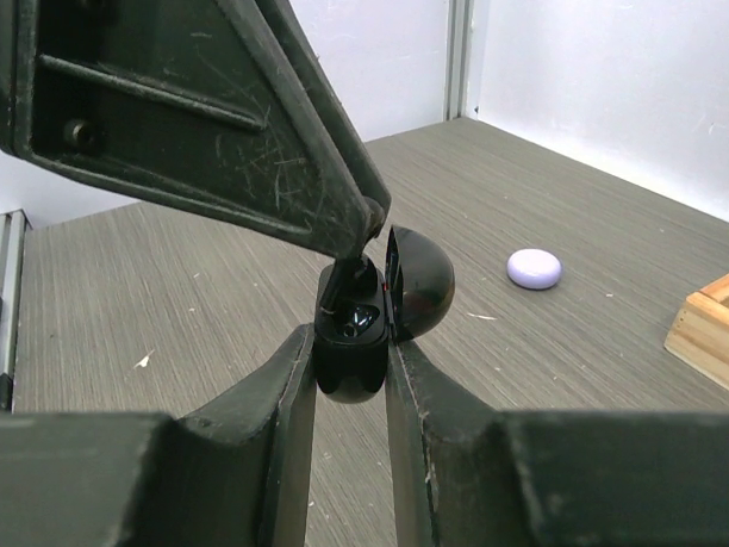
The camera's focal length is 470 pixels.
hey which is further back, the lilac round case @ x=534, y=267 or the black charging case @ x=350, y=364 the lilac round case
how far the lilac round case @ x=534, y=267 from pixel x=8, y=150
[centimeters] 40.8 centimeters
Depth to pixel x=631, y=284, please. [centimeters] 43.9 centimeters
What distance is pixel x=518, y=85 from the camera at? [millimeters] 750 millimeters
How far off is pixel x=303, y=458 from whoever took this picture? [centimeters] 10.6 centimeters
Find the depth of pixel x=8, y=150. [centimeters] 10.5 centimeters
